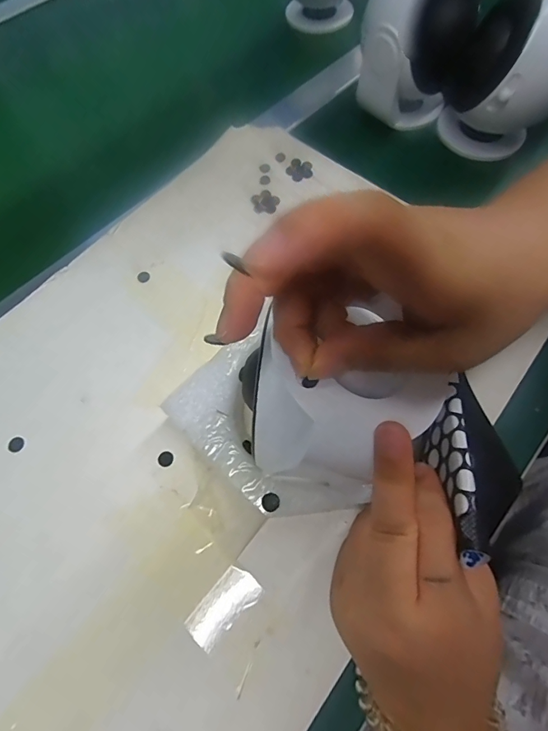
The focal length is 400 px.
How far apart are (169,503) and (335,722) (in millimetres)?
149

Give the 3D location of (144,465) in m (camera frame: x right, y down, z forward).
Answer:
(-0.090, 0.069, 0.285)

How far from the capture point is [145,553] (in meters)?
0.265

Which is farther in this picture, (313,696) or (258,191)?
(258,191)

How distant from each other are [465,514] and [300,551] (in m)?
0.126

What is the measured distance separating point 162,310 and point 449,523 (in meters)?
0.256

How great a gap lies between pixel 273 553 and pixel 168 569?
0.217 feet

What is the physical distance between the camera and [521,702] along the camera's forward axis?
208 millimetres

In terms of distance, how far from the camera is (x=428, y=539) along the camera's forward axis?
163mm

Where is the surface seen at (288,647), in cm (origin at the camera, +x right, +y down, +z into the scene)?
(0.9, 15.9, 23.9)

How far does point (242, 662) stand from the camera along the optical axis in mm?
239

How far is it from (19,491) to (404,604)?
0.842 ft

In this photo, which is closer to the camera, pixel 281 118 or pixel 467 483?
pixel 467 483

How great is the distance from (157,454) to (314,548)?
0.401 feet

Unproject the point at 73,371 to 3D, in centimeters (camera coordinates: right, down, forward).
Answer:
(-15.6, 0.3, 31.4)

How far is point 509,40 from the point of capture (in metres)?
0.312

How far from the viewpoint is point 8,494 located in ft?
0.923

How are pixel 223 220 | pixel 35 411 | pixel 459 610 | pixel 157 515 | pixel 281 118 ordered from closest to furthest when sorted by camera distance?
pixel 459 610, pixel 157 515, pixel 35 411, pixel 223 220, pixel 281 118

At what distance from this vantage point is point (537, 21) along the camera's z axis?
0.957 feet

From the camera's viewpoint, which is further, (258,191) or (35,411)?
(258,191)

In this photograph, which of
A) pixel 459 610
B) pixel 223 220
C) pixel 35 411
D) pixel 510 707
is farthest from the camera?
pixel 223 220

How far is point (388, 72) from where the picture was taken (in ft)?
1.158

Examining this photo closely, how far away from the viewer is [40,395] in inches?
12.01
